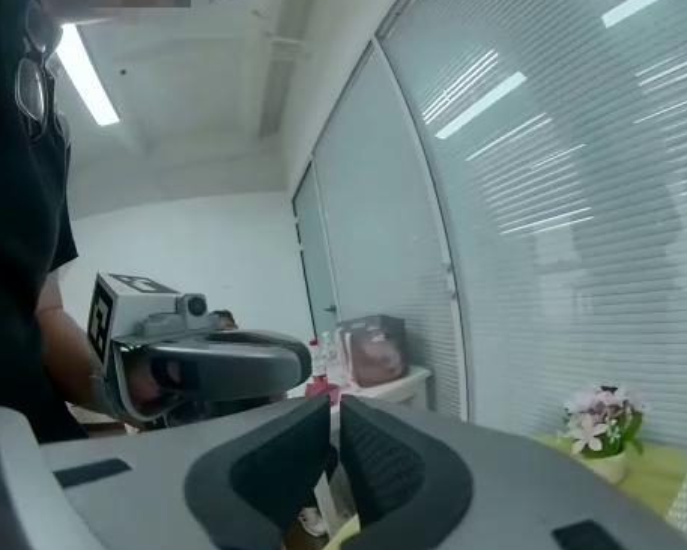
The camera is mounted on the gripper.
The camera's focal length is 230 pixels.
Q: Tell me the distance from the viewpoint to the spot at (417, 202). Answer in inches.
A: 32.8
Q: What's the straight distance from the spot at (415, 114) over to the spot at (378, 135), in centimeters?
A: 24.9
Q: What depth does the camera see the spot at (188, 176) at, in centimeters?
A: 208.1
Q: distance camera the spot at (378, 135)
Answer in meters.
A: 0.969
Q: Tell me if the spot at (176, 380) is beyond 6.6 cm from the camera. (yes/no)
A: Yes.
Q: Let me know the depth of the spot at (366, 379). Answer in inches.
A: 32.5
